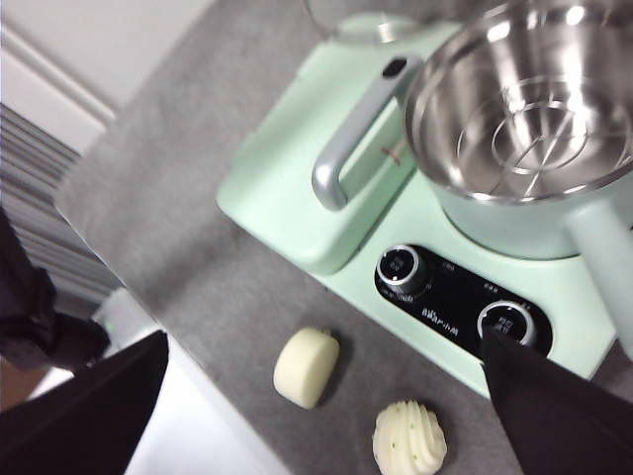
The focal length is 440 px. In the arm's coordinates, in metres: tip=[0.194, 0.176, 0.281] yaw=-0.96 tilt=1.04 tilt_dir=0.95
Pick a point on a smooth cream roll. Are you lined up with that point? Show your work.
Smooth cream roll: pixel (306, 367)
Where the gripper would land, going straight down: (506, 457)
Error right in the image ~ -0.135 m
Error up in the image ~ 0.068 m
Image right, in the arm's axes = (cos(yaw), sin(yaw)) = (cos(-0.96), sin(-0.96)) = (0.574, -0.819)
Image up, in the arm's axes = (-sin(yaw), cos(yaw)) = (0.819, 0.574)
Move = error right * image right + error up * image up = -0.135 * (0.574, -0.819) + 0.068 * (0.819, 0.574) = (-0.022, 0.150) m
Goal = tip + move = (0.194, 0.176) + (-0.022, 0.150) = (0.172, 0.326) m
Length of the move = sqrt((-0.022)**2 + 0.150**2) = 0.152 m
Lined up (within 0.02 m)? 0.152 >= 0.02, so no
